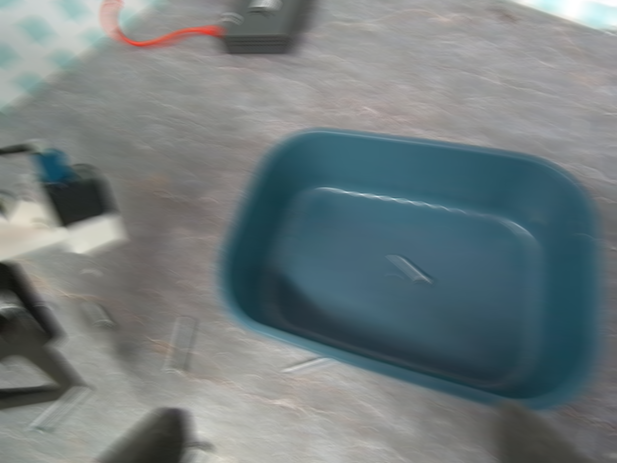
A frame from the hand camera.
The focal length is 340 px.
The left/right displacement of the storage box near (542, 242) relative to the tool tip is one hundred sixty-one millimetres to the right.
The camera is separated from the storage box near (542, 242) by two hundred seventy millimetres.
